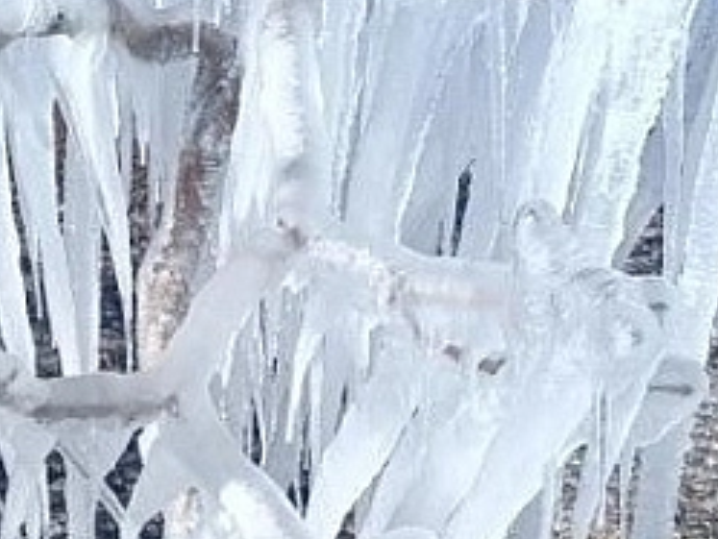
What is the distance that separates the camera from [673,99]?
6.65 feet

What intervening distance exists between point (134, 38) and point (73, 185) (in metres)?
0.26

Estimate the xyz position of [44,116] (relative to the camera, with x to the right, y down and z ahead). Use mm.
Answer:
(-375, -183, 1927)

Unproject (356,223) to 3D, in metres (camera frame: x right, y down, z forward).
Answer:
(0.00, -0.05, 1.80)

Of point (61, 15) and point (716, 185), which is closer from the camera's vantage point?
point (716, 185)

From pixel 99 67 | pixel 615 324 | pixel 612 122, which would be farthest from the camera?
pixel 99 67

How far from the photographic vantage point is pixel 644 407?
1399 millimetres

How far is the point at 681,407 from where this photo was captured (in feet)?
4.56

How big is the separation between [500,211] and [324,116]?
0.89 ft

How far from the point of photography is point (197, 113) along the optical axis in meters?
2.04

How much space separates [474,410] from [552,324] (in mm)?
102

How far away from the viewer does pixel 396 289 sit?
1546 mm

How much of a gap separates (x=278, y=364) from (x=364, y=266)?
2.01 feet

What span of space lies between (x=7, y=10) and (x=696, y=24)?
3.15ft

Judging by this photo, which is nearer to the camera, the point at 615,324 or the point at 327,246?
the point at 615,324

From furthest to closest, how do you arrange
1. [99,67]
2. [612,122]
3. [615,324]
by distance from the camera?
1. [99,67]
2. [612,122]
3. [615,324]

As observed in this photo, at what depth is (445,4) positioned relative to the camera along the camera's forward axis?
1888 mm

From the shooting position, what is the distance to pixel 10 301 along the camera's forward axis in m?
1.97

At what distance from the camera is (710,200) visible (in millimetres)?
1463

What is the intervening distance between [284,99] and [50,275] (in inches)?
17.6

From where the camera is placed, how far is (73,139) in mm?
2003

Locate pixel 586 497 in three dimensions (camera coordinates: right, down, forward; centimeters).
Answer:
(18, 18, 136)
